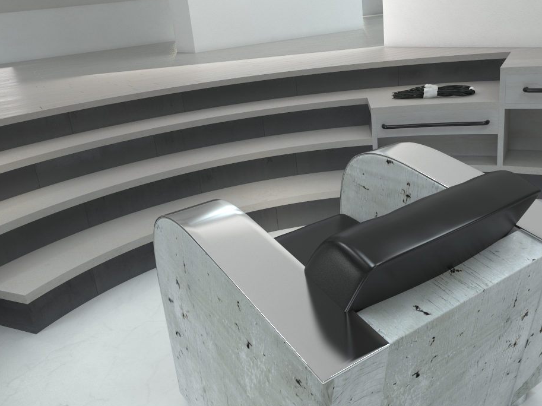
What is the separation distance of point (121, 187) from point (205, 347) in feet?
5.18

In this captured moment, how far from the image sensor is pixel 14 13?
988cm

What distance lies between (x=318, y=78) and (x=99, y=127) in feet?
4.83

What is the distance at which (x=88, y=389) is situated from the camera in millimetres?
1716

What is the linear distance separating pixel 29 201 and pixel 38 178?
0.73ft

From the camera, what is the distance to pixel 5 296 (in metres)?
2.06

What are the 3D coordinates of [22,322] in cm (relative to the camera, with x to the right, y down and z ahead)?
(-98, 47, 207)

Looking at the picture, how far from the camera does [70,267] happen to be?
2195mm

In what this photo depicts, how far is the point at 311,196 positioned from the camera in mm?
2742

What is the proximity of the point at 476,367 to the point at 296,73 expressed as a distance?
8.78 ft

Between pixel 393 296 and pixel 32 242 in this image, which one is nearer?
pixel 393 296

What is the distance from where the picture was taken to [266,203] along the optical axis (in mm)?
2703

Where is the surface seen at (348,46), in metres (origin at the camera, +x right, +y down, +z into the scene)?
(0.74, -1.50, 5.00)

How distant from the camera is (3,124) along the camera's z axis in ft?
9.45

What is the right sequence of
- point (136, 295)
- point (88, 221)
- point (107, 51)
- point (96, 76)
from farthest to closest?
point (107, 51)
point (96, 76)
point (88, 221)
point (136, 295)

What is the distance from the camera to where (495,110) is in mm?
2749

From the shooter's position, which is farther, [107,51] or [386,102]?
[107,51]

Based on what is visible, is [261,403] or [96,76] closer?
[261,403]

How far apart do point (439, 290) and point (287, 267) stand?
0.30 metres

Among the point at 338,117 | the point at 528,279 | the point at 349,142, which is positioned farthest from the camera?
the point at 338,117

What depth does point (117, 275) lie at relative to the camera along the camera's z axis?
236 centimetres

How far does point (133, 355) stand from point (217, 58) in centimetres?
398

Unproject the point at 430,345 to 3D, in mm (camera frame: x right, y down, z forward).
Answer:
(305, 273, 1018)
